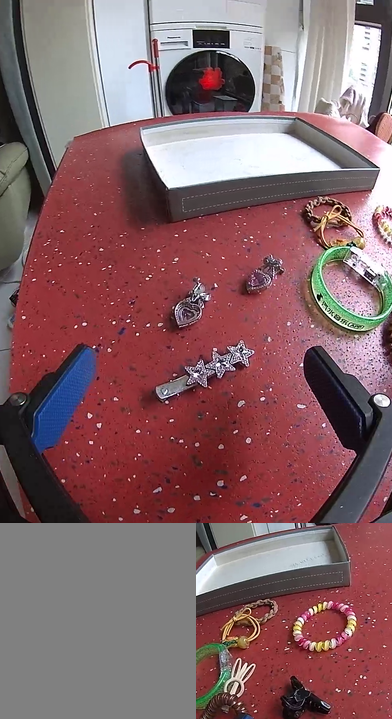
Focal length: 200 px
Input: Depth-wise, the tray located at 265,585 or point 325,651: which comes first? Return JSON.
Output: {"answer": "point 325,651"}
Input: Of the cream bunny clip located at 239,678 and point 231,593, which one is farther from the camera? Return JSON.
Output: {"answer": "point 231,593"}
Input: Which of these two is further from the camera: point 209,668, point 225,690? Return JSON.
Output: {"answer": "point 209,668"}
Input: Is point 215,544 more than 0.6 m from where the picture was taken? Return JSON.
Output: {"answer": true}
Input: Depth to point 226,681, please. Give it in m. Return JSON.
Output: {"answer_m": 0.172}
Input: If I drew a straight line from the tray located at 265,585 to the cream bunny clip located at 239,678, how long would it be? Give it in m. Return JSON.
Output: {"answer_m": 0.133}
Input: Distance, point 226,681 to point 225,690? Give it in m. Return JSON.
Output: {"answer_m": 0.010}
